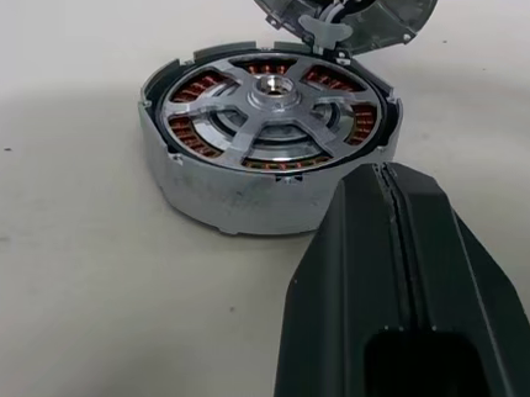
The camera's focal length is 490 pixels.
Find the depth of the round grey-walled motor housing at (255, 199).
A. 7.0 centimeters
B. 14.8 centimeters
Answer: B.
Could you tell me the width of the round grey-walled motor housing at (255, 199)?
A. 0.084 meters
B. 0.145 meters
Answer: A.
